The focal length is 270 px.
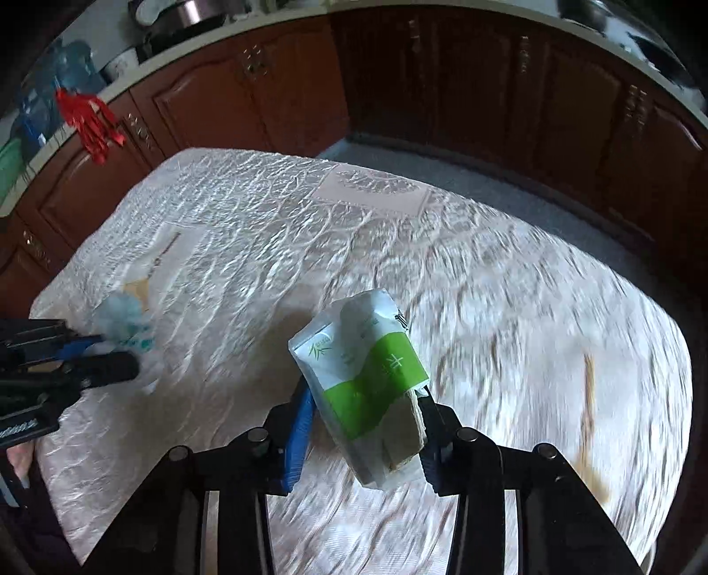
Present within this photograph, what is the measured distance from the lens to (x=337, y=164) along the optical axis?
0.237 metres

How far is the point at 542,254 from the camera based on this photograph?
0.158 m

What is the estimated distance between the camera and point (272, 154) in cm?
27.1

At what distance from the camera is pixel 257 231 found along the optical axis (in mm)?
205

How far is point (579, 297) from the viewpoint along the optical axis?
0.138 m

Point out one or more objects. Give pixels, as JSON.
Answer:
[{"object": "wrapper", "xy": [126, 321]}]

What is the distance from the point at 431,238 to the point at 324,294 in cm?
8.2

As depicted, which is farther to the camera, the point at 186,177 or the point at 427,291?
the point at 186,177

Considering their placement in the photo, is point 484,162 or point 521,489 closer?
point 521,489

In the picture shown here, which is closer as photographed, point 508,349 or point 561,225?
point 508,349

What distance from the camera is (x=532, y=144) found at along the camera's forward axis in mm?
737

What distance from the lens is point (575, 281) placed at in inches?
5.67

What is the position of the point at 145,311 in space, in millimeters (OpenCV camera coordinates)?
(-185, 0, 187)

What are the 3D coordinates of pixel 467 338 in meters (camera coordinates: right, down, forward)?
(0.061, 0.014, 0.139)

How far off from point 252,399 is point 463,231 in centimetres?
17.5

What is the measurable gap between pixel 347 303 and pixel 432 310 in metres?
0.058

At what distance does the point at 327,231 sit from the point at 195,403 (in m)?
0.149

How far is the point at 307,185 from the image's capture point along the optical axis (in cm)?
22.5
